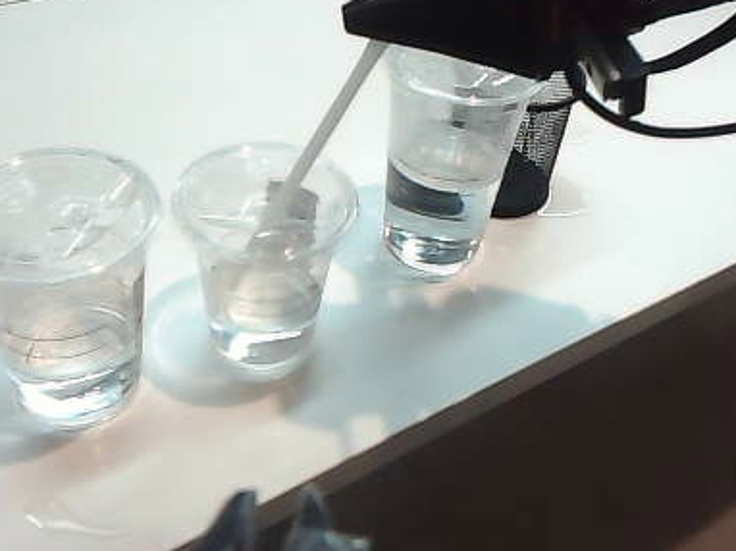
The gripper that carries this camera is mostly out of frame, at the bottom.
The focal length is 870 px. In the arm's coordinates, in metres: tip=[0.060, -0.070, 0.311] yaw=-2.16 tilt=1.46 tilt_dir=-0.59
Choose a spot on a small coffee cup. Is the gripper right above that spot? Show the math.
Small coffee cup: pixel (264, 270)
Spot straight below the gripper: below the image
Gap right in the image ≈ -0.033 m
Gap up in the image ≈ 0.283 m
Image right, in the arm's axes = (cos(yaw), sin(yaw)) = (cos(-2.16), sin(-2.16)) = (-0.556, -0.831)
Image up, in the arm's axes = (-sin(yaw), cos(yaw)) = (0.831, -0.556)
Move = gap right · image right + gap up · image up = -0.033 · (-0.556, -0.831) + 0.283 · (0.831, -0.556) = (0.254, -0.130) m
Goal = tip + move = (0.060, -0.070) + (0.254, -0.130) = (0.314, -0.200) m
Distance to move = √(0.254² + (-0.130)²) = 0.285 m
Lined up (within 0.02 m)? 0.285 ≥ 0.02, so no
